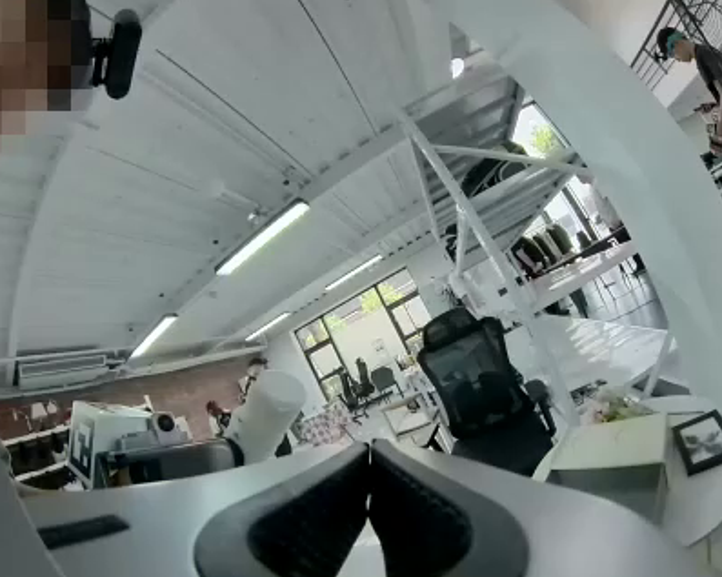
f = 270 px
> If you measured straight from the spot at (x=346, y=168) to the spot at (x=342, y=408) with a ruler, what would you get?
roughly 9.5 feet
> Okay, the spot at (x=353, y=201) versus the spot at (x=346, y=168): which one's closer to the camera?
the spot at (x=346, y=168)
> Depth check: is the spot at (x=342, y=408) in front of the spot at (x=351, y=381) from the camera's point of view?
yes
